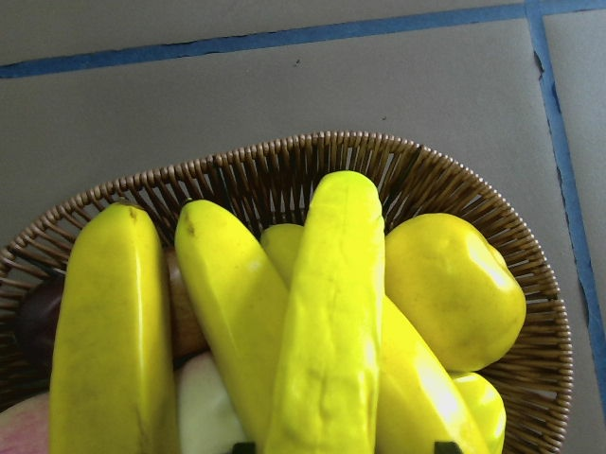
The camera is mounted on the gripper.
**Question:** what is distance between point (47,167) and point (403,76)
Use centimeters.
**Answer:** Around 22.5 centimeters.

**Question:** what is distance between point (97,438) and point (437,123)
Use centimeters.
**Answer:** Around 24.3 centimeters.

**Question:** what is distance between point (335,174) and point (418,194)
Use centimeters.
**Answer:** Around 8.2 centimeters.

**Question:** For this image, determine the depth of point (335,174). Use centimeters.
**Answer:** Around 18.0 centimeters.

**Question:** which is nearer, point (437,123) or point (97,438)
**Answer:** Point (97,438).

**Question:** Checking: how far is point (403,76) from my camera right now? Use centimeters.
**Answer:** Around 27.7 centimeters.

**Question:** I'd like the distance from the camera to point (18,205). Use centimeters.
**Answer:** Around 25.9 centimeters.

